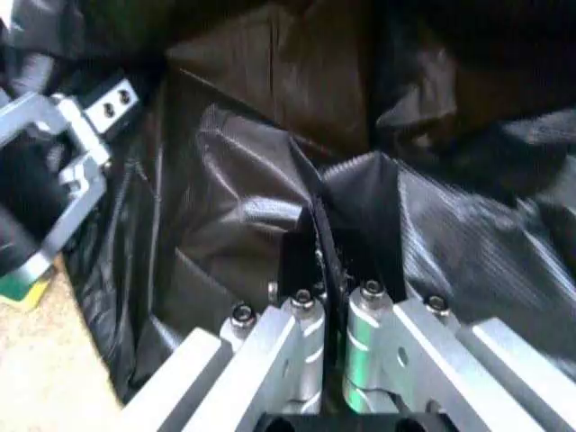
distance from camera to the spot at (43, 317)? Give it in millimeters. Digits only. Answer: 500
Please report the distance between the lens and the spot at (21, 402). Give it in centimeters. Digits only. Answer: 43.5
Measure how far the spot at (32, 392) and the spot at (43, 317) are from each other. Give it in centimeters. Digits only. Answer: 9.8
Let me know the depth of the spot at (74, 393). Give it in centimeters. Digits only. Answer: 44.2
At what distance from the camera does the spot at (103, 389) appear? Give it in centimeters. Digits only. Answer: 44.6
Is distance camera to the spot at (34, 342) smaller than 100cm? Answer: yep
